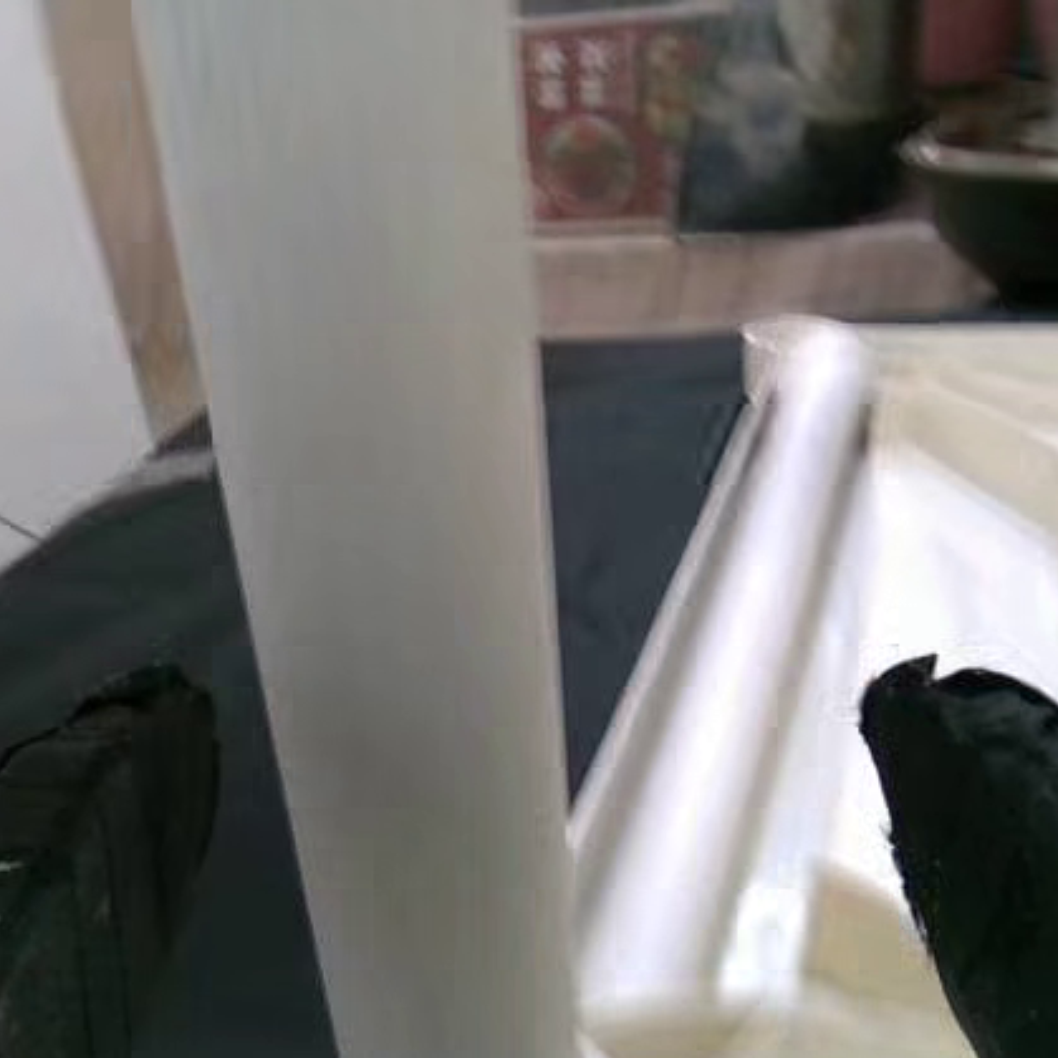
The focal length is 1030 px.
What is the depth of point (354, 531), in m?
0.09
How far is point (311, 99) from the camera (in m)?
0.08
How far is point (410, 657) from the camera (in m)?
0.10
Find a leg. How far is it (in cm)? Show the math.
Location: (382, 632)
Edge pixels: (250, 616), (552, 588)
Apparent size = sqrt((552 - 250)^2 + (616 - 588)^2) = 303 px
Actual size: about 3.0 cm
Distance = focal length * actual size / apparent size = 1030 * 3.0 / 303 = 10.2 cm
